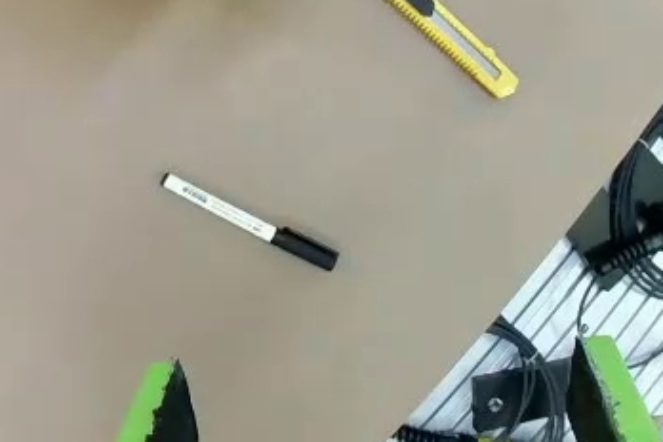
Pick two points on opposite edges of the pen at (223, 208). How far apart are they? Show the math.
Physical span ≈ 14.2 cm
Endpoints: (162, 179), (335, 262)
Apparent span = √((335 − 162)² + (262 − 179)²) = 192 px
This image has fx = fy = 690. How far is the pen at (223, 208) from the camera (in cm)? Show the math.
Distance from the camera = focal length × physical span / apparent span = 690 × 14.2 / 192 = 51.0 cm
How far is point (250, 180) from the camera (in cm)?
51.6
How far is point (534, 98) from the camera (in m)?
0.564
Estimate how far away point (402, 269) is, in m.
0.529
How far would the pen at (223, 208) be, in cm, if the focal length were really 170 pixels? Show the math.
Distance from the camera = focal length × physical span / apparent span = 170 × 14.2 / 192 = 12.6 cm
